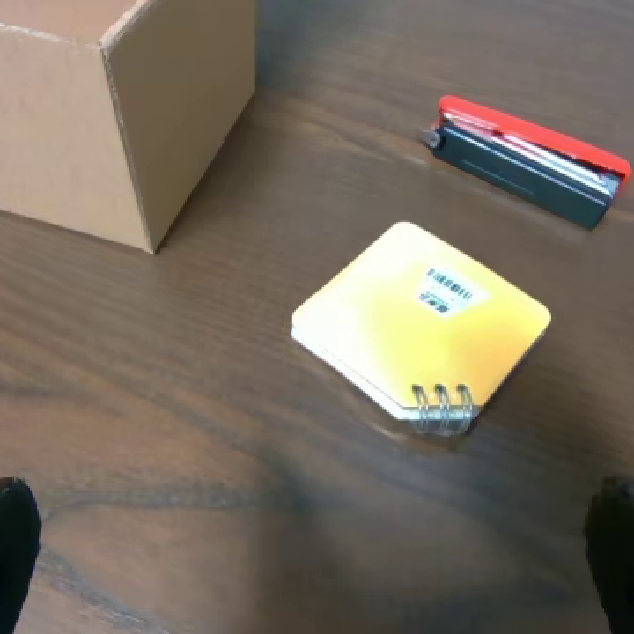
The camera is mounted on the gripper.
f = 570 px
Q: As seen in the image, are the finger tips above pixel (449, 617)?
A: yes
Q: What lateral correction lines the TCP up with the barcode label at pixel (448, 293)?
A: 5.9 centimetres right
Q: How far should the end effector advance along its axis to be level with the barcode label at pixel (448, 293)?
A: ~14.9 centimetres
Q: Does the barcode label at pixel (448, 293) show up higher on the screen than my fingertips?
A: yes
